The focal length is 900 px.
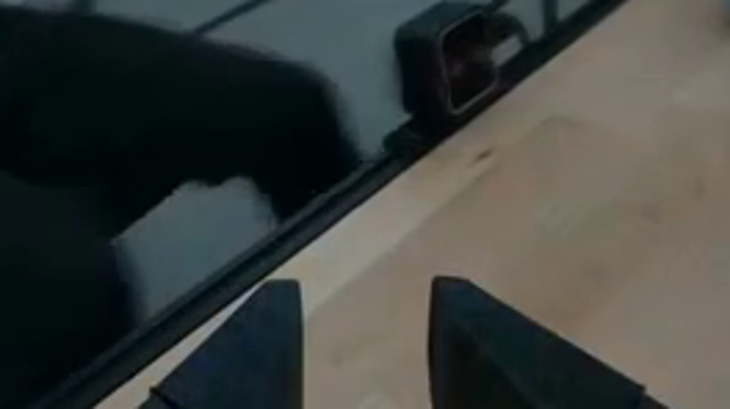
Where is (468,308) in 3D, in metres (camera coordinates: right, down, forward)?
(0.011, 0.011, 0.098)

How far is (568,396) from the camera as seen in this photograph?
0.077 metres

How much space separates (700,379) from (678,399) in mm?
11

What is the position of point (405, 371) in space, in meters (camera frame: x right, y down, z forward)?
(0.013, 0.057, 0.312)

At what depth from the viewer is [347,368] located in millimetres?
316

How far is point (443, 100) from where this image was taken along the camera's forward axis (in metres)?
0.432

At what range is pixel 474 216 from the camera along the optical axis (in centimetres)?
38.3

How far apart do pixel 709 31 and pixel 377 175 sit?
0.214 meters

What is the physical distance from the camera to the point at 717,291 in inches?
12.95

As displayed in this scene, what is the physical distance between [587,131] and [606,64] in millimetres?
72

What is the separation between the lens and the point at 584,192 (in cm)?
38.9

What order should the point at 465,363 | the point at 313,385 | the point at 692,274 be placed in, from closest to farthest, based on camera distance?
the point at 465,363 < the point at 313,385 < the point at 692,274

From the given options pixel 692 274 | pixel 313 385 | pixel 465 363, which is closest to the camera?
pixel 465 363

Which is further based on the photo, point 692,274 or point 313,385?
point 692,274

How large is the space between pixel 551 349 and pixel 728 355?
0.786 ft

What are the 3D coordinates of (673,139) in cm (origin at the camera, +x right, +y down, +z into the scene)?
(13.6, -3.0, 41.5)

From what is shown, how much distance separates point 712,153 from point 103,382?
271mm

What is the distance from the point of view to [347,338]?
0.329 meters

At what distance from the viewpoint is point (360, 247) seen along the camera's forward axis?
1.231ft

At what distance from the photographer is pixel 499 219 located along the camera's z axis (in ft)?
1.244

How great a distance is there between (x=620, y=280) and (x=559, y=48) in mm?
205

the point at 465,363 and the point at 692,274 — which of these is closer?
the point at 465,363
